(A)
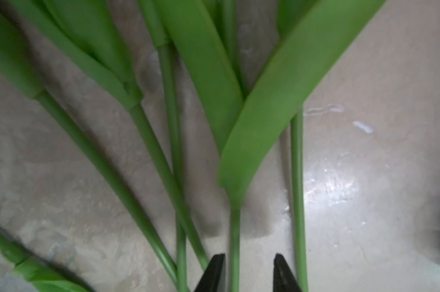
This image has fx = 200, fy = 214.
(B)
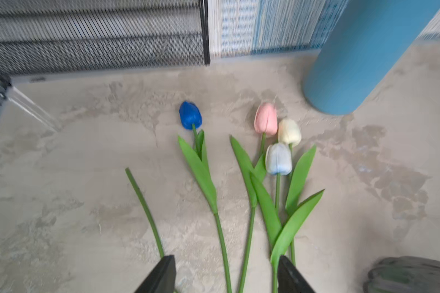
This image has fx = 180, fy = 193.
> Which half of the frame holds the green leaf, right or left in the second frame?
right
